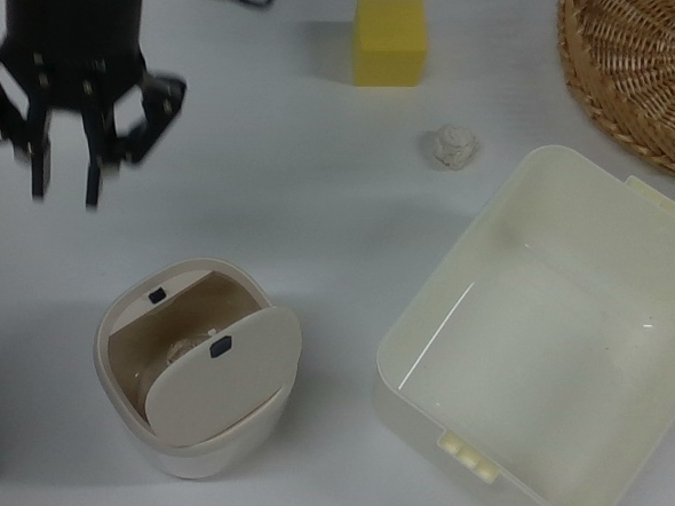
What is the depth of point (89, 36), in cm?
54.2
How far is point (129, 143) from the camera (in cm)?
61.4
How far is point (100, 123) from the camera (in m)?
0.599
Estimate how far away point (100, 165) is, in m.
0.627
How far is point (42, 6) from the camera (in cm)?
53.0
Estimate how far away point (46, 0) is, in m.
0.526
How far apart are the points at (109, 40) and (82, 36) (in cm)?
1.6
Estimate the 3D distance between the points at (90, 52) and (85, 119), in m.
0.061
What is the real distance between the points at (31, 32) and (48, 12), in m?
0.019
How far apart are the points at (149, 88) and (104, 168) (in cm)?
6.8
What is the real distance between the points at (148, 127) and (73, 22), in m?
0.092
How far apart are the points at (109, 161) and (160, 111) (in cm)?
5.3
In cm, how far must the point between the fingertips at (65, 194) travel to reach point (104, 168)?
4.2
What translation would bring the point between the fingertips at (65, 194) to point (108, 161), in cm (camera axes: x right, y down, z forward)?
3.3, -2.0, -3.7
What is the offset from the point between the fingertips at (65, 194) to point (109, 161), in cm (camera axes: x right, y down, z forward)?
3.4, -2.0, -3.7
